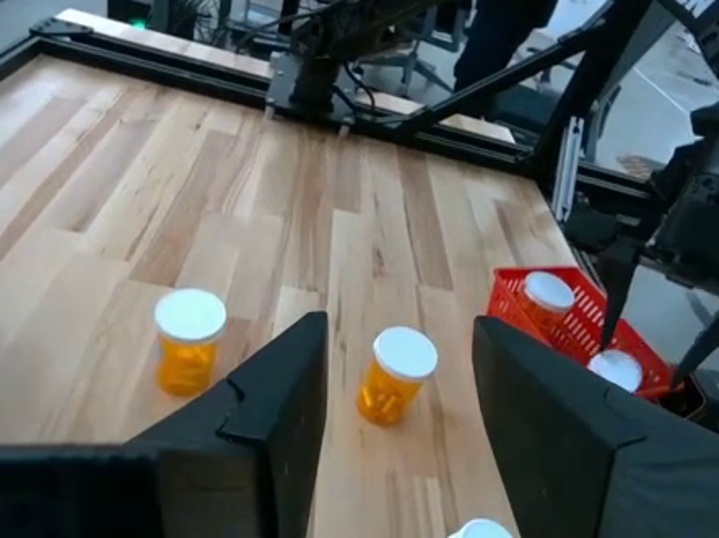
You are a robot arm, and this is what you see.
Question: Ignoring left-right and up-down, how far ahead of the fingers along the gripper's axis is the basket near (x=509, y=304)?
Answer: 34.3 centimetres

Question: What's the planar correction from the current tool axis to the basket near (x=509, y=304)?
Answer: right: 12.7 centimetres; down: 15.5 centimetres

